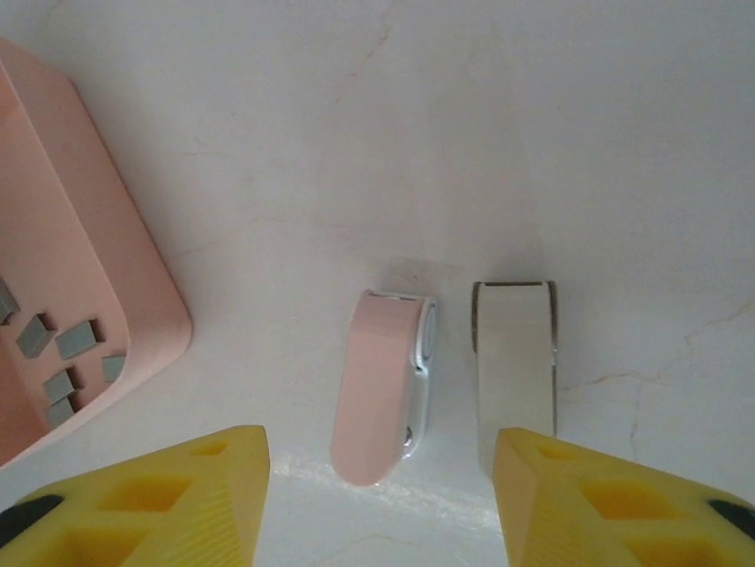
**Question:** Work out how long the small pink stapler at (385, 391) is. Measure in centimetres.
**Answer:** Approximately 6 cm

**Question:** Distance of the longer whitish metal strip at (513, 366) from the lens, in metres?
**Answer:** Approximately 0.14 m

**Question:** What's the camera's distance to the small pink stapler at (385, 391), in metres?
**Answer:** Approximately 0.15 m

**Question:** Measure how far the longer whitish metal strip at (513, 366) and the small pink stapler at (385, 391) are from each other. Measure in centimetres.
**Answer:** Approximately 4 cm

